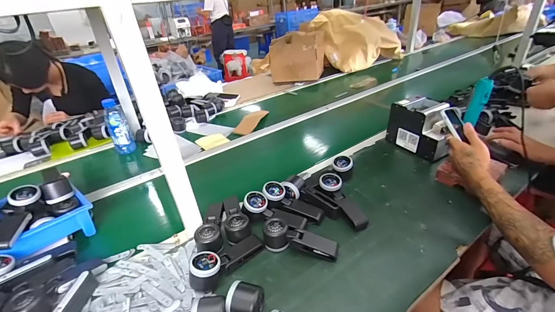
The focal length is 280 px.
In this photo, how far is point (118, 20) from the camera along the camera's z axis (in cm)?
42.3

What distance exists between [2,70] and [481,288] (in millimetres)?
1770

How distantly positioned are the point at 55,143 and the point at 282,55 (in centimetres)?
117.5

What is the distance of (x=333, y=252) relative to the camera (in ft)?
1.919

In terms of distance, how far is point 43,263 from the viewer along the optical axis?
569 millimetres

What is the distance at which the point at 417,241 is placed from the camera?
612 millimetres

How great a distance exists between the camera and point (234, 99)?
148.9 centimetres

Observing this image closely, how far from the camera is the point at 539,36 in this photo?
0.578 metres

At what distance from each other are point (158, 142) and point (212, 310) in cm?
31.5

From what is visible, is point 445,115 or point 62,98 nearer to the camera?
point 445,115

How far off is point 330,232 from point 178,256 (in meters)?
0.346

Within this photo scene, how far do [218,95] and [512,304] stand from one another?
1415 millimetres

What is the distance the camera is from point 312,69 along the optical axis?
62.13 inches

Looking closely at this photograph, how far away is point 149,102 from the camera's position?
1.624ft

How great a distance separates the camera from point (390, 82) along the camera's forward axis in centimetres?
145.1

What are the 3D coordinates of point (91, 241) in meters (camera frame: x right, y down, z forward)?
(-0.486, 0.223, 0.727)

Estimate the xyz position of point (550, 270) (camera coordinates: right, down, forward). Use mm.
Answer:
(503, 210, 513)

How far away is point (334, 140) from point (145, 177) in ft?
5.114

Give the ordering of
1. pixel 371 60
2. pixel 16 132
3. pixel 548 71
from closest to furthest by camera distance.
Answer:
pixel 548 71 < pixel 16 132 < pixel 371 60

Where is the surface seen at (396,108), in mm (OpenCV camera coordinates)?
(389, -154, 910)

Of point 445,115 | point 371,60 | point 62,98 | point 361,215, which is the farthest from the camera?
point 371,60

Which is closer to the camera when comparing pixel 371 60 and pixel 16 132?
pixel 16 132

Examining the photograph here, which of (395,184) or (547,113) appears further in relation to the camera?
(547,113)
